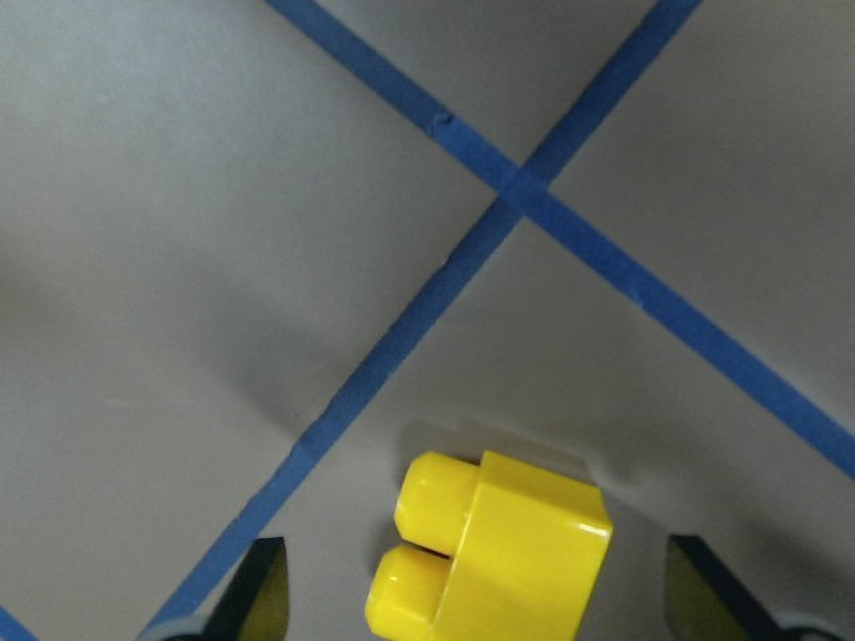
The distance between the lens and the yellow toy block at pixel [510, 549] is 162 millimeters.
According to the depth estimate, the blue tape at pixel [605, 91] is 179 millimeters from the camera.
